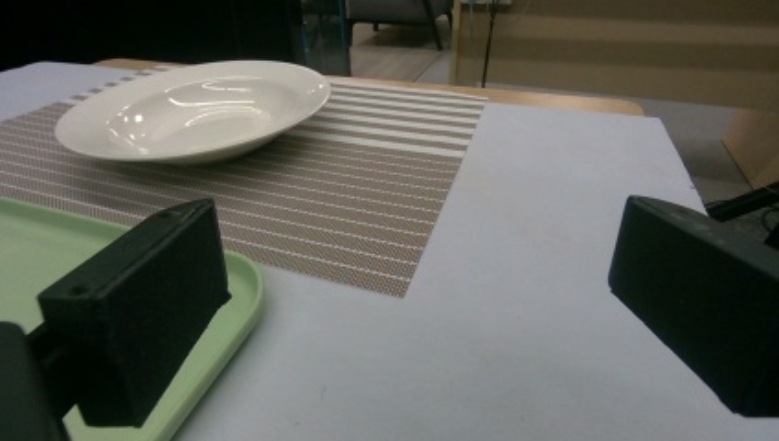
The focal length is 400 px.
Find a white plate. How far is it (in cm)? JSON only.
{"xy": [193, 105], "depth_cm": 38.9}
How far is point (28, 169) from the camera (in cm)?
31.8
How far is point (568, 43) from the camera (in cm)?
135.7
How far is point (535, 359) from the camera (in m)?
0.171
